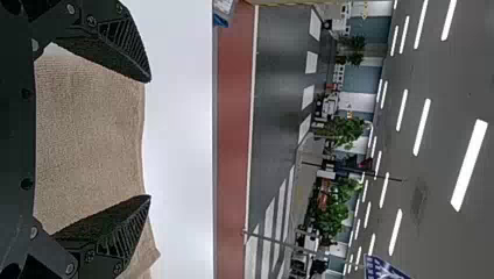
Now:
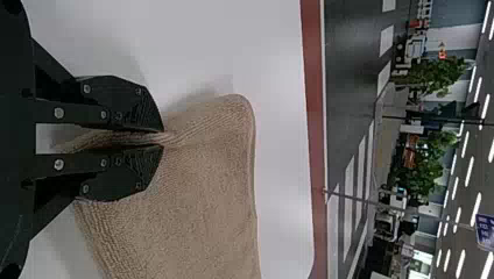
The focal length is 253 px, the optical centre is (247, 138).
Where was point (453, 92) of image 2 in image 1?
[357, 146]
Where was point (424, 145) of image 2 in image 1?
[335, 190]
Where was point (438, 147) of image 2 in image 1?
[346, 191]
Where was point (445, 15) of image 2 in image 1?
[352, 83]
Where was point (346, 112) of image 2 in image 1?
[270, 156]
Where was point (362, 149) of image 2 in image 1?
[283, 191]
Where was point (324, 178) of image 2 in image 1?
[245, 219]
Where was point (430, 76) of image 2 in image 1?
[340, 131]
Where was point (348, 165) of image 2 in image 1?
[269, 207]
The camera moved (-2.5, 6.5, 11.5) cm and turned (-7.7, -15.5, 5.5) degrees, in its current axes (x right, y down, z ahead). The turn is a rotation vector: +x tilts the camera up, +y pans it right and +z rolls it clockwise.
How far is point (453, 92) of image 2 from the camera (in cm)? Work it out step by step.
Match in image 1: (357, 146)
Lens distortion: small
With the camera's turn undone = (357, 146) rotated by (7.7, 15.5, -5.5) degrees = (452, 94)
Disparity in y = 94 − 92 = 2 px, too small to triangulate
Depth ≈ 1187.9 cm
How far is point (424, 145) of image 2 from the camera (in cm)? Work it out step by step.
Match in image 1: (335, 190)
Lens distortion: small
With the camera's turn undone = (335, 190) rotated by (7.7, 15.5, -5.5) degrees = (423, 147)
Disparity in y = 147 − 145 = 2 px, too small to triangulate
Depth ≈ 1167.0 cm
